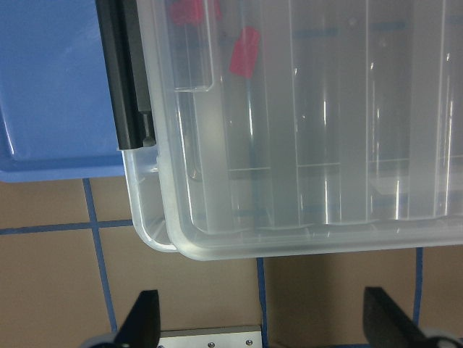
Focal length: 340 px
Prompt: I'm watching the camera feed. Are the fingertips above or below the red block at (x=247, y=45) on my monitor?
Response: below

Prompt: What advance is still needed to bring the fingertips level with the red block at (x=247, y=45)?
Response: 14.4 centimetres

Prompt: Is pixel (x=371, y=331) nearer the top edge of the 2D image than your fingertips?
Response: no

